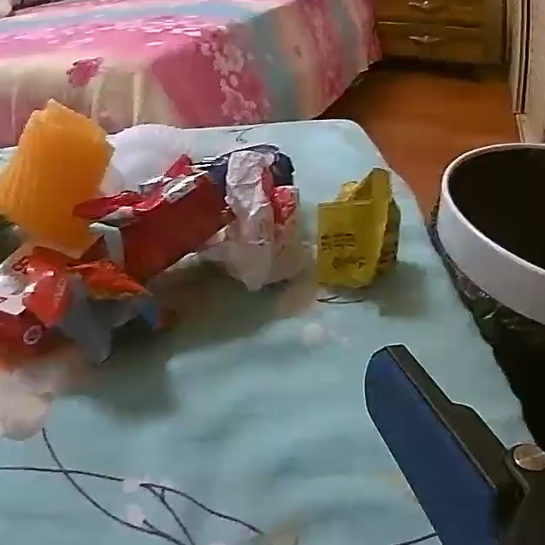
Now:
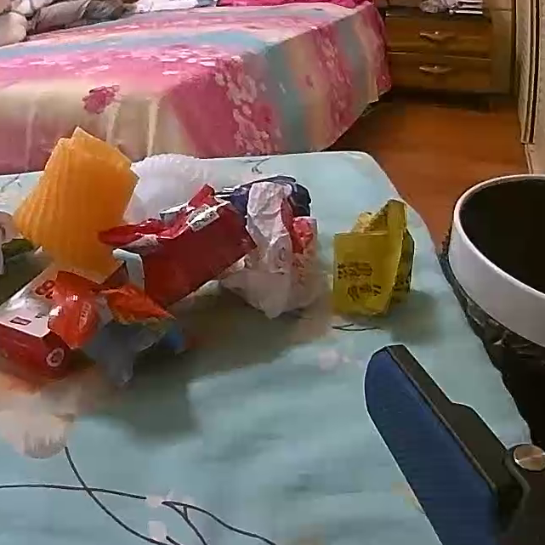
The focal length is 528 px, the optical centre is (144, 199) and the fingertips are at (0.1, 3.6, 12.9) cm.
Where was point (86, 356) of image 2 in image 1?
[62, 334]
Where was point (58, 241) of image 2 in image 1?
[33, 216]
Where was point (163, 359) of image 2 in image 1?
[142, 336]
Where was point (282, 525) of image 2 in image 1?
[263, 509]
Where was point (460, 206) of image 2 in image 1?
[448, 175]
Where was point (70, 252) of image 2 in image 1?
[46, 227]
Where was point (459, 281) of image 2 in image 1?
[448, 253]
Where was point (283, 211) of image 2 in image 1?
[264, 180]
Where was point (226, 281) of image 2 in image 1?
[206, 254]
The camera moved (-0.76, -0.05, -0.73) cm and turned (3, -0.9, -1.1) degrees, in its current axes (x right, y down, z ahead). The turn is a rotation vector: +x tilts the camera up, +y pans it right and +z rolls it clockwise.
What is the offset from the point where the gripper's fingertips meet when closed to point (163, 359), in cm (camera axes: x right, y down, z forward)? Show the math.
Same point in image 1: (142, 336)
Lens distortion: small
With the camera's turn undone = (142, 336) rotated by (-3, 0.9, 1.1) degrees = (147, 366)
Parallax in x = 147 - 163 = -16 px
Pixels from centre = 147 - 144 = 3 px
Depth = (focal length * move right - pixels from centre * move ahead) / parallax = (528 * (-0.76) - 3 * (-0.73)) / (-16) = (-401.28 - (-2.19)) / (-16) = -399.09 / (-16) = 24.9 cm
Right of the camera ≈ 0.9 cm
Down from the camera ≈ 7.8 cm
Offset = (right, down, depth) - fingertips = (0.9, 7.8, 24.9) - (0.1, 3.6, 12.9) = (0.8, 4.2, 12.0) cm
Would the fingertips close on that exact spot? no
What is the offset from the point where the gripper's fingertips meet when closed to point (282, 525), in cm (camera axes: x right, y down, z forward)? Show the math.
Same point in image 1: (263, 509)
Lens distortion: too large to triangulate
Depth by eye ≈ 15.3 cm
Right of the camera ≈ 4.8 cm
Down from the camera ≈ 11.4 cm
Offset = (right, down, depth) - fingertips = (4.8, 11.4, 15.3) - (0.1, 3.6, 12.9) = (4.7, 7.8, 2.4) cm
Would the fingertips close on that exact spot? no
